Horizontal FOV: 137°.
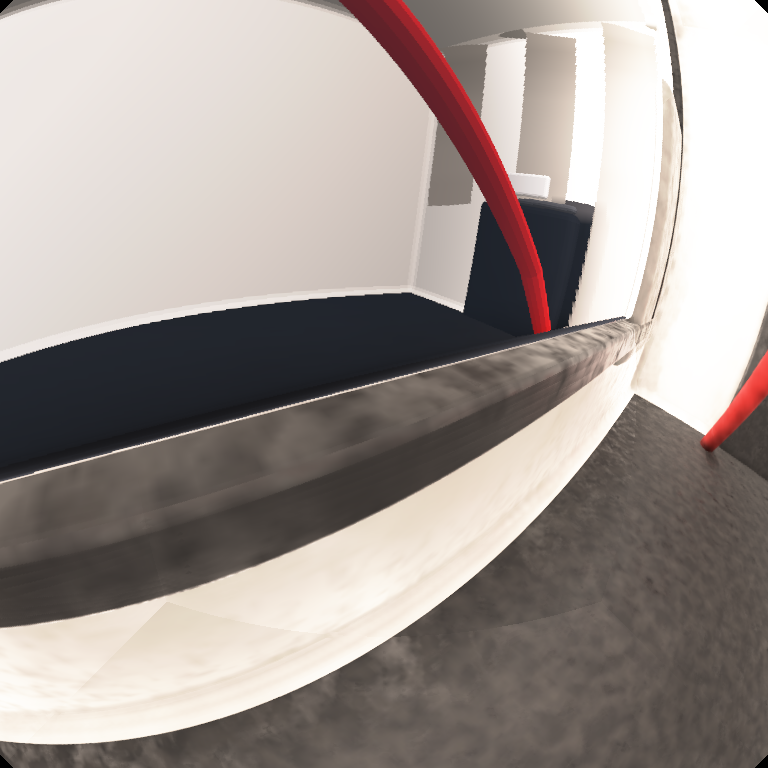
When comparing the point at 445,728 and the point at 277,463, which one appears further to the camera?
the point at 445,728

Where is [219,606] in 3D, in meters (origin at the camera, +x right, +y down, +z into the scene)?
(-0.140, 0.190, 0.203)

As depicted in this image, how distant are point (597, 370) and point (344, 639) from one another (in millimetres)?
541

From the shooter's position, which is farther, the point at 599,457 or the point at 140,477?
the point at 599,457

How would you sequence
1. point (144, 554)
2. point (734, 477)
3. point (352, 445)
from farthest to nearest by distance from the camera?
point (734, 477) > point (352, 445) > point (144, 554)

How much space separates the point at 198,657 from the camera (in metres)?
0.219

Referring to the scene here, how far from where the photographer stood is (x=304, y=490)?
12.3cm

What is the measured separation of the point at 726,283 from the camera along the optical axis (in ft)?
2.822

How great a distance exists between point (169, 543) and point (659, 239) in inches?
35.05

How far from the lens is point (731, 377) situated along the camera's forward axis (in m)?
0.926

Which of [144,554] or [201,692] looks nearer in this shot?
[144,554]

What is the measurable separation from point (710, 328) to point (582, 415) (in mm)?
1207

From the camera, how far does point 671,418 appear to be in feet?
3.839

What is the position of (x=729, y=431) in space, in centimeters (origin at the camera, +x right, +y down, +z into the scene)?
(133.5, 18.3, 71.3)

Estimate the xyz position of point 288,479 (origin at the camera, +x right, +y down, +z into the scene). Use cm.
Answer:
(-3.7, 3.7, 11.8)

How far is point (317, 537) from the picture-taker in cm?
14.3

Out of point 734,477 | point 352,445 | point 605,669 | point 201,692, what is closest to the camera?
point 352,445

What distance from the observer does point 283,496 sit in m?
0.117

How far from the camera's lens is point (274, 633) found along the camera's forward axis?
0.280m

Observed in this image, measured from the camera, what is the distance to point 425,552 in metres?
0.416

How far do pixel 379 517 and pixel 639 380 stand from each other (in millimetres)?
1794

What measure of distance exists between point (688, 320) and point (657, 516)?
1125mm

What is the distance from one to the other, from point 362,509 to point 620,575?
730 mm
